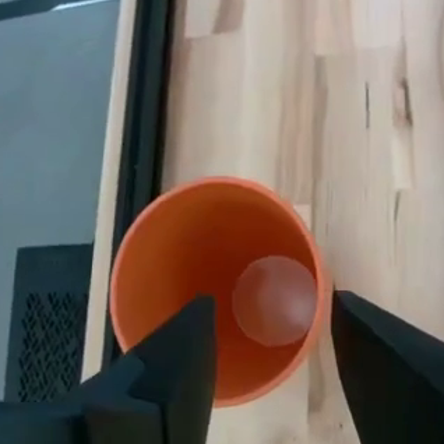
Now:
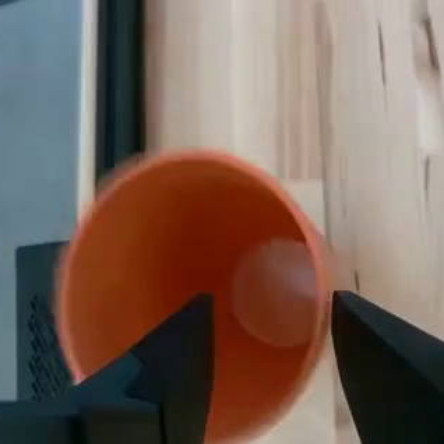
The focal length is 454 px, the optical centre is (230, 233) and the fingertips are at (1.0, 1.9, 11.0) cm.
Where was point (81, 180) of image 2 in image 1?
[105, 190]
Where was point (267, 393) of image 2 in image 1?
[253, 384]
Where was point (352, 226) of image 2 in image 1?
[333, 245]
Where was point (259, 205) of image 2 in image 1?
[269, 224]
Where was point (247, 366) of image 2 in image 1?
[238, 361]
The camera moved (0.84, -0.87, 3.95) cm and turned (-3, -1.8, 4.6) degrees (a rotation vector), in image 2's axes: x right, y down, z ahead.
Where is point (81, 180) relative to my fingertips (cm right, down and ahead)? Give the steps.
Match in image 1: (105, 190)
Lens distortion: small
Without the rotation = (105, 190) rotated by (3, 1.8, -4.6) degrees = (116, 176)
Shift in x = 116 − 81 = 35 px
Pixels from centre = 116 − 230 = -114 px
Depth = (focal length × move right − pixels from centre × move ahead) ÷ shift = (454 × 0.84 − (-114) × 3.95) ÷ 35 = (381.36 − (-450.3)) ÷ 35 = 831.66 ÷ 35 = 23.8 cm
Right of the camera = (x − centre x) × depth ÷ focal length = (81 − 230) × 23.8 ÷ 454 = -7.8 cm
Down from the camera = (y − centre y) × depth ÷ focal length = (180 − 233) × 23.8 ÷ 454 = -2.8 cm
Offset = (right, down, depth) − fingertips = (-7.8, -2.8, 23.8) − (1.0, 1.9, 11.0) = (-8.8, -4.7, 12.8) cm
Between the fingers? no
